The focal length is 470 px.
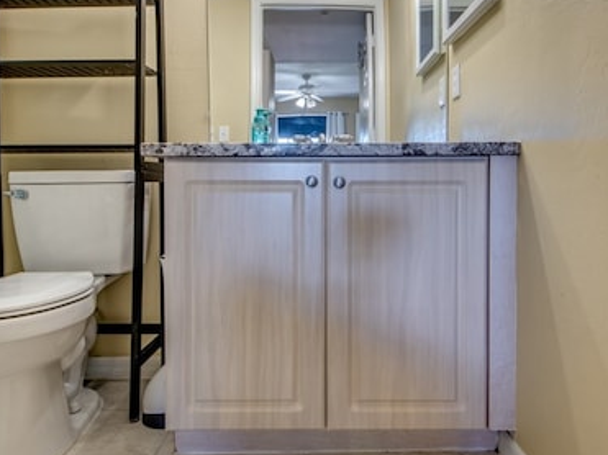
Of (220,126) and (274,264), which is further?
(220,126)

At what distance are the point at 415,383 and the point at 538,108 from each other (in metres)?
0.75

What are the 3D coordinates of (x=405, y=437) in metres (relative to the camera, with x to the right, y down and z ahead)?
(0.29, 0.59, 1.38)

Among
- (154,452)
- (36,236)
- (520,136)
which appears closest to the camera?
(520,136)

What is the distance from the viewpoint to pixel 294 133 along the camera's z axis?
192cm

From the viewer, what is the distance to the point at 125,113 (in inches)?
74.6

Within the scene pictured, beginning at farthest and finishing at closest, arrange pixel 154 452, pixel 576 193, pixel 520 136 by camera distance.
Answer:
1. pixel 154 452
2. pixel 520 136
3. pixel 576 193

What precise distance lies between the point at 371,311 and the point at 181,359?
51cm

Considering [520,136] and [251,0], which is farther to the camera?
[251,0]

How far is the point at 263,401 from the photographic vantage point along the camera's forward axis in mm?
1283

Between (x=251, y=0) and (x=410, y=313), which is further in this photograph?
(x=251, y=0)

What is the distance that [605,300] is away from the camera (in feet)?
2.73

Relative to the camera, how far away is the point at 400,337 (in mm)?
1247

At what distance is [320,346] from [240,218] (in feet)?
1.28

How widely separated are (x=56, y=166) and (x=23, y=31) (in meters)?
0.56

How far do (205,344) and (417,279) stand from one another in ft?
1.88

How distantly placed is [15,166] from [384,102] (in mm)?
1521

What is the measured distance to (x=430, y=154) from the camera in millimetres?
1177

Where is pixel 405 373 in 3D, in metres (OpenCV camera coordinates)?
(0.27, 0.37, 1.26)

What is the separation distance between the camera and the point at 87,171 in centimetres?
185

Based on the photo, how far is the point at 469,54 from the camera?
4.68 feet

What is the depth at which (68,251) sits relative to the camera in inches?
69.9

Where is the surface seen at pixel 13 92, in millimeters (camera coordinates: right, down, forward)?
(-1164, -550, 1905)
